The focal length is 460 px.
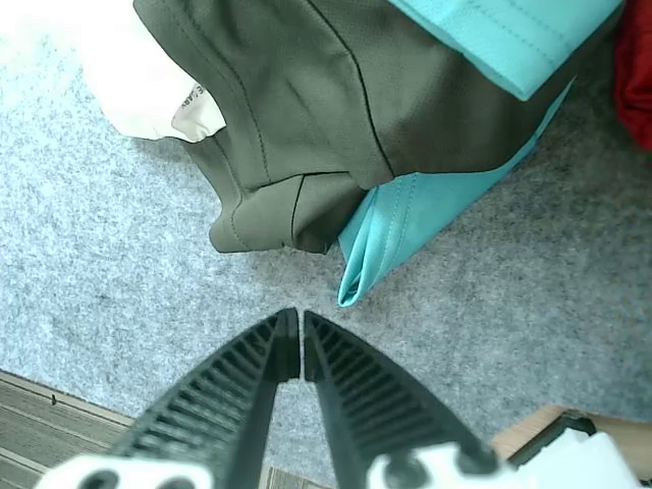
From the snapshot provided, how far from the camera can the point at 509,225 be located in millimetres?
201

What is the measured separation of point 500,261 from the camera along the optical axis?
204 millimetres

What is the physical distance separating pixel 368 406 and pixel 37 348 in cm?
26.4

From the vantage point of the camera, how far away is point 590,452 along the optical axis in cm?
19.8

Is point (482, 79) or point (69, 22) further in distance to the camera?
point (69, 22)

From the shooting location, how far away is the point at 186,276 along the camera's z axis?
0.250m

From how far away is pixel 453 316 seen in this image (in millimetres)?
212

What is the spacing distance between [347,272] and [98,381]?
17.5cm

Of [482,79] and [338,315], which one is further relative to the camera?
[338,315]

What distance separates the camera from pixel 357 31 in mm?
153

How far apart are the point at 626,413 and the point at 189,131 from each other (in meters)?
0.228

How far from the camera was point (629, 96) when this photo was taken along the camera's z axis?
0.175 m

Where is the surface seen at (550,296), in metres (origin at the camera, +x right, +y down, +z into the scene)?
(0.101, 0.024, 0.200)

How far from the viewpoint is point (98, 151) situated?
0.824 feet

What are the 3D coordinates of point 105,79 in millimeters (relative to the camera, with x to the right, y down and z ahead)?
(-92, -70, 204)

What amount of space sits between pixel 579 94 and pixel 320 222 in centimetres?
11.6

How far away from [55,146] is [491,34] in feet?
0.761

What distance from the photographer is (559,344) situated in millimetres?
200

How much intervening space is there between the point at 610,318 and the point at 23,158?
0.308 m

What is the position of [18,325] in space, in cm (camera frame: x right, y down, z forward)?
(-18.1, 5.2, 28.4)
